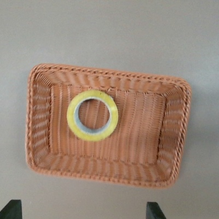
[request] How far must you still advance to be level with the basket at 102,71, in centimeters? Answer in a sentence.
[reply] Depth-wise, along the approach, the basket at 102,71 lies in front of the fingers by 28.6cm.
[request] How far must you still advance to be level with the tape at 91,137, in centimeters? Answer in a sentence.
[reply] Depth-wise, along the approach, the tape at 91,137 lies in front of the fingers by 31.1cm.
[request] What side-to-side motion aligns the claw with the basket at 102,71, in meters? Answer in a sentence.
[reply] The horizontal offset in the image from the tool tip to the basket at 102,71 is 0.019m to the right.
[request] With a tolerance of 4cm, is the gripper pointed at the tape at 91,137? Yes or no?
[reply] yes
